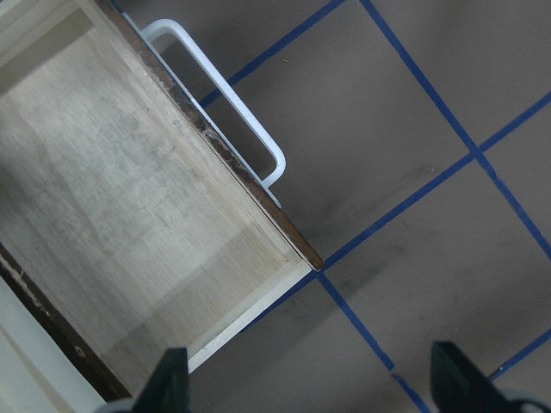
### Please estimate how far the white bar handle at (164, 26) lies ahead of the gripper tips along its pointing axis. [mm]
roughly 188 millimeters

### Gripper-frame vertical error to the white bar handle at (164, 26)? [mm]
up: 189 millimeters

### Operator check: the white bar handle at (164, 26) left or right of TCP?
left

